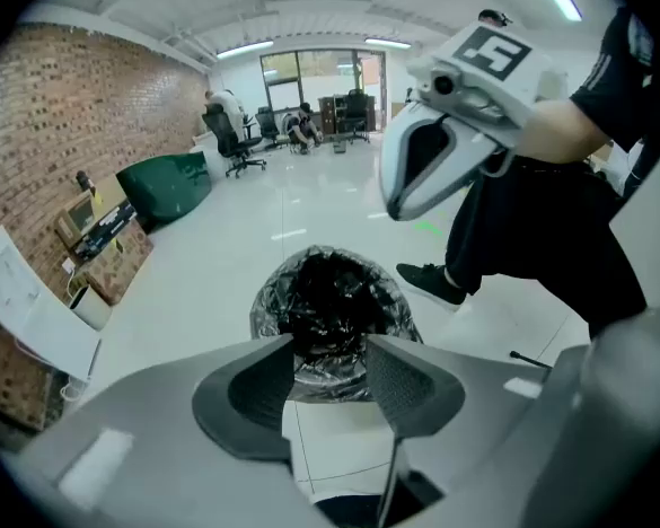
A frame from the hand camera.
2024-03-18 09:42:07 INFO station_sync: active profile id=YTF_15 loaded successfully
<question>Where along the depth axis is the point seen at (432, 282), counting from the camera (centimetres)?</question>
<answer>55.8 cm</answer>
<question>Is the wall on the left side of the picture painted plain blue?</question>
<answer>No, the wall on the left is made of brick.</answer>
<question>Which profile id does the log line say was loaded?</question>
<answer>The loaded profile id is YTF_15.</answer>
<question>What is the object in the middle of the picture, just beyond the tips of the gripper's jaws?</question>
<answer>It is a bin lined with a black plastic bag.</answer>
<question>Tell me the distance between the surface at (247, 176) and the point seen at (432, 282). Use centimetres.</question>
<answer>251.7 cm</answer>
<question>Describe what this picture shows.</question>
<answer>A wide-angle view from a gripper shows a bin lined with a black bag on a shiny tiled floor, with a person in dark clothes holding a white gripper device on the right, a brick wall and boxes on the left, and office chairs and other people in the background.</answer>
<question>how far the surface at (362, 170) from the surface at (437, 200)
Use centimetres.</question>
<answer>191.4 cm</answer>
